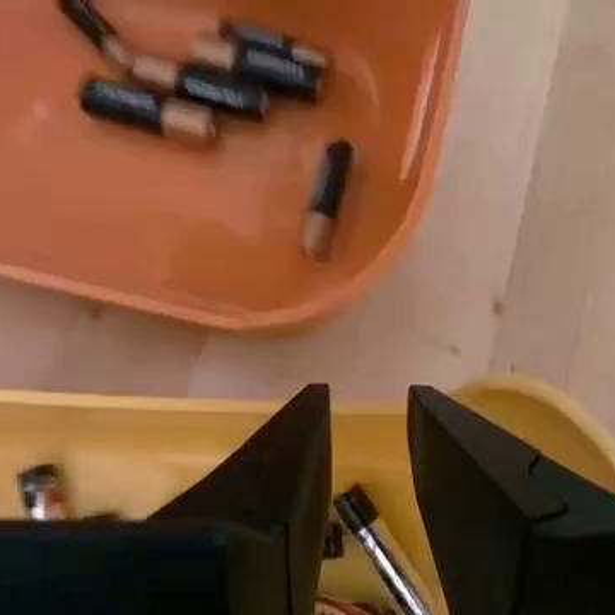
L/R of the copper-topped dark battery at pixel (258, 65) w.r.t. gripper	left
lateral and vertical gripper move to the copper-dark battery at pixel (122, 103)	left: 8.2 cm, up: 5.9 cm
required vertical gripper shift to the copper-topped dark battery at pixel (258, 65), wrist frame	up: 7.1 cm
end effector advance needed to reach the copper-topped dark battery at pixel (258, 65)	11.4 cm
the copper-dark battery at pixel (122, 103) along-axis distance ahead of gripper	10.8 cm
